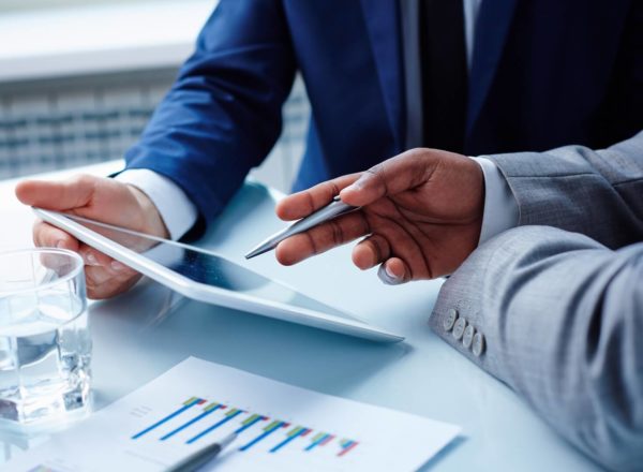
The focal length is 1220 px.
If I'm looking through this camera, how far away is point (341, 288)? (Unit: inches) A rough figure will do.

37in

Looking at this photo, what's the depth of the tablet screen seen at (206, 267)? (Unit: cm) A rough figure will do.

87cm

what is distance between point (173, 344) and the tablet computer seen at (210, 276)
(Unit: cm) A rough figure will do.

7cm

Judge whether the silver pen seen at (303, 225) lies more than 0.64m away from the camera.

Yes

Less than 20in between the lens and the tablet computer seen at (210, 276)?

No

